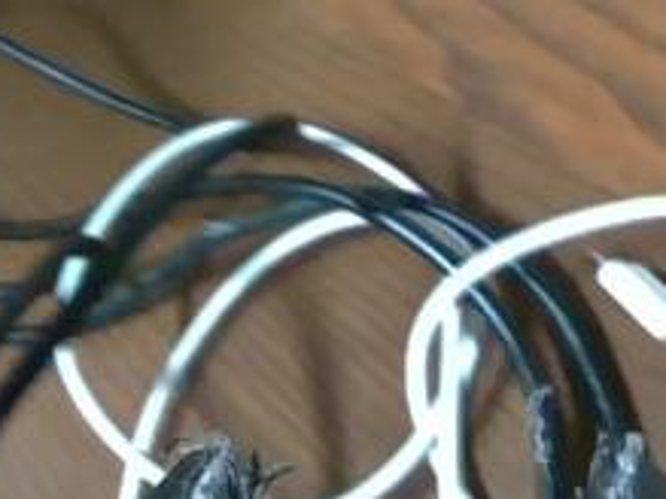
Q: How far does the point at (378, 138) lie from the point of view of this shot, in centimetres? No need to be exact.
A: 23
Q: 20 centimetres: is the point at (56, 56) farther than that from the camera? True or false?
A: true
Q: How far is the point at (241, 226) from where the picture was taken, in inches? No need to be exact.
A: 9
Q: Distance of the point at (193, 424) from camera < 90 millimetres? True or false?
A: false
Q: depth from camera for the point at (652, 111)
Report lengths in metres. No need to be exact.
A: 0.20
